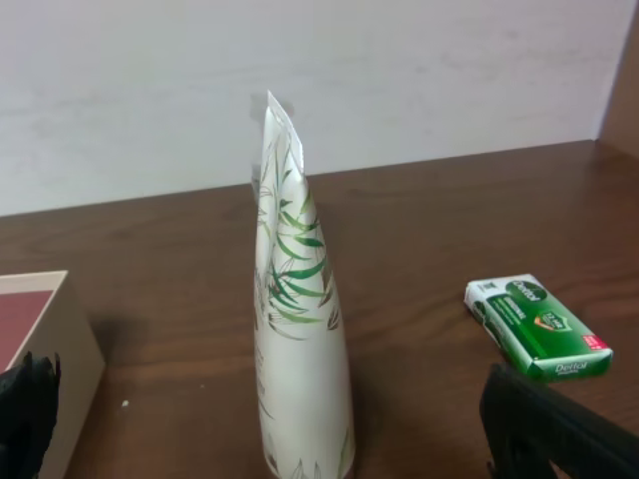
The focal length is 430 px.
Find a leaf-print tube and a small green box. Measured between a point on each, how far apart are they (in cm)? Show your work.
Leaf-print tube: pixel (300, 338), depth ≈ 17.4 cm
Small green box: pixel (554, 347), depth ≈ 27.5 cm
Gap in the image plane ≈ 17.4 cm
Depth gap = 27.5 - 17.4 = 10.1 cm
Distance = √(gap in the image plane² + depth gap²) = √(17.4² + 10.1²) = 20.1 cm
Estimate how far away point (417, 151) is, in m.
0.603
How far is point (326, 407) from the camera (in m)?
0.192
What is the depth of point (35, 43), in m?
0.492
